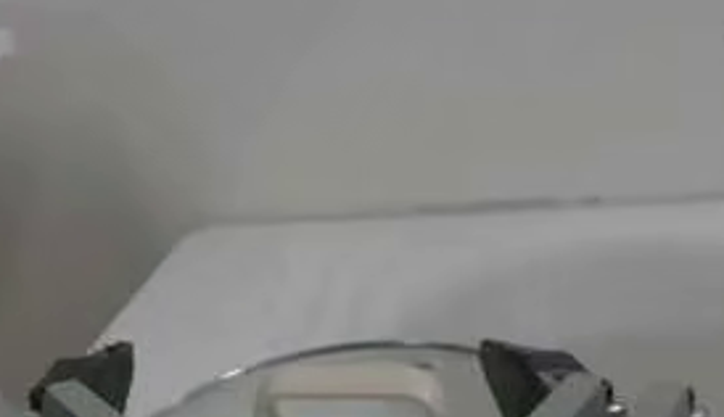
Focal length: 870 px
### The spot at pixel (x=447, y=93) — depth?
0.727 m.

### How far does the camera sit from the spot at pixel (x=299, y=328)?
0.589 m.

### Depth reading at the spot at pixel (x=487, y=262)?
0.654 m.

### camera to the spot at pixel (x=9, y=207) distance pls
0.816 m.

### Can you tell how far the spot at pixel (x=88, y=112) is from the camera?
0.772 m.

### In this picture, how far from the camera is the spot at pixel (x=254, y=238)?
0.744 m.

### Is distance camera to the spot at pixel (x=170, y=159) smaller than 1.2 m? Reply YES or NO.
YES.

